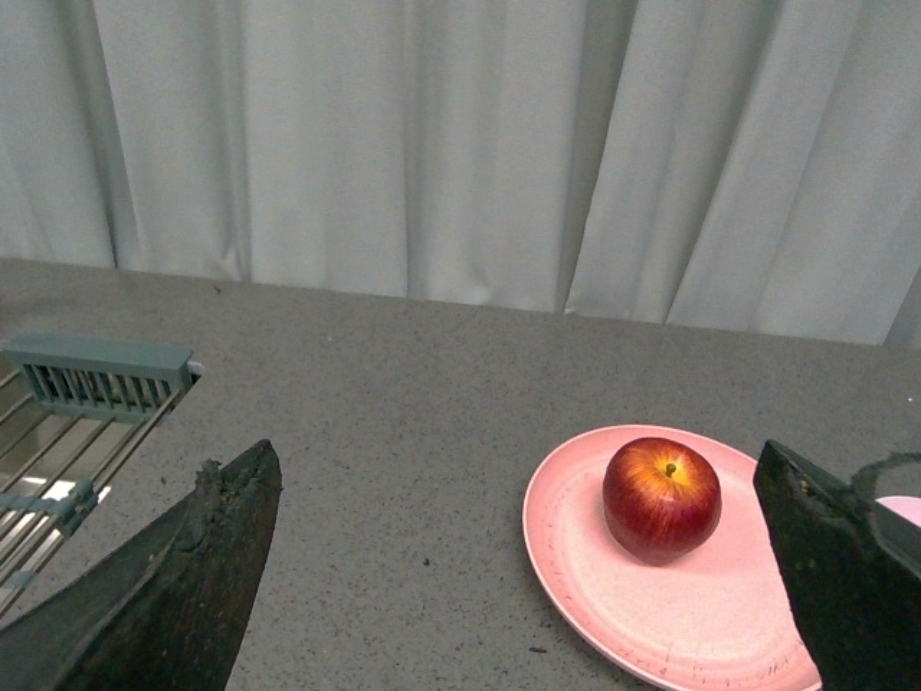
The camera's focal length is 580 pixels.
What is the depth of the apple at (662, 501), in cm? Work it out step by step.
Physical span ≈ 8.5 cm
Opposite edges: (662, 438), (662, 563)
Apparent span = 563 − 438 = 125 px
Distance from the camera = focal length × physical span ÷ apparent span = 580 × 8.5 ÷ 125 = 39.4 cm
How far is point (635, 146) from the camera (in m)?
0.599
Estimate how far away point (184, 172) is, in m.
0.680
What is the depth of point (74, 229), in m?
0.741
